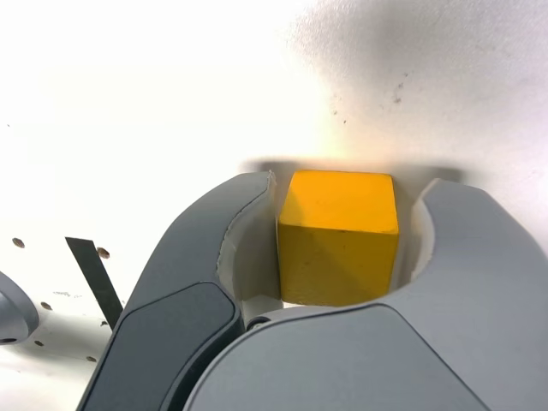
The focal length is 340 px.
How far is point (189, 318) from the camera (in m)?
0.068
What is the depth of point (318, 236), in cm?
11.2
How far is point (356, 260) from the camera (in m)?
0.113
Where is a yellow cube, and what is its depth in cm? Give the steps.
Location: (340, 235)
Opposite edges: (278, 235), (397, 241)
Size in the image = √((397 − 278)² + (241 − 235)²) = 119 px
Actual size ≈ 3.9 cm
Distance = focal length × actual size ÷ size in the image = 340 × 3.9 ÷ 119 = 11.1 cm
